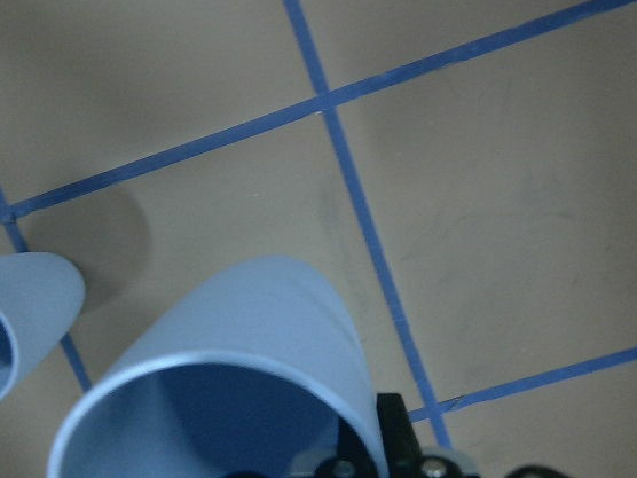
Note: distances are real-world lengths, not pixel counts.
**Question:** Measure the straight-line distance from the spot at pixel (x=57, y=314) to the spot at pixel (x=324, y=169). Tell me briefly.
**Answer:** Best guess: 19.5 centimeters.

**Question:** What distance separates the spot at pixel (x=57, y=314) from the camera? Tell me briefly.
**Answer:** Looks like 34.2 centimeters.

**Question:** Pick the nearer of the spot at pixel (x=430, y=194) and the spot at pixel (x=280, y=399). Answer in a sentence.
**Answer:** It's the spot at pixel (x=280, y=399).

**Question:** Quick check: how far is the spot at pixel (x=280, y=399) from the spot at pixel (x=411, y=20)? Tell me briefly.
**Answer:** About 24.7 centimeters apart.

